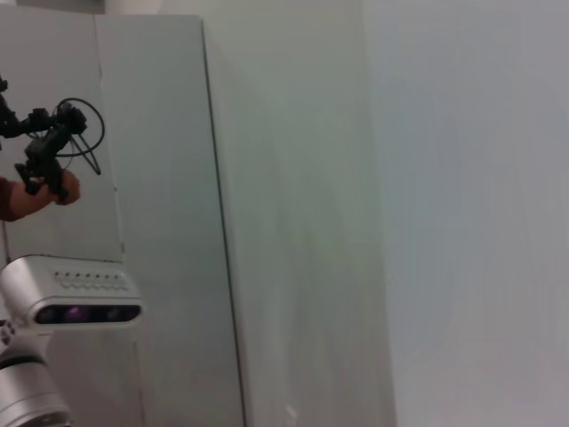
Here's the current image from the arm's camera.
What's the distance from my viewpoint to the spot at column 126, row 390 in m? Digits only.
2.12

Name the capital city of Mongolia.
Ulaanbaatar

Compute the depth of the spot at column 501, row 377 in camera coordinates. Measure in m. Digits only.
0.57

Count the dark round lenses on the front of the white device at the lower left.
Three

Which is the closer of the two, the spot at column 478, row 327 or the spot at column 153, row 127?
spot at column 478, row 327

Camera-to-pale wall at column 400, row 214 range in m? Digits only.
0.71

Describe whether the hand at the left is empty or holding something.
The hand is holding something dark.

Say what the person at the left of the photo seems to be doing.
Holding a dark device with cables

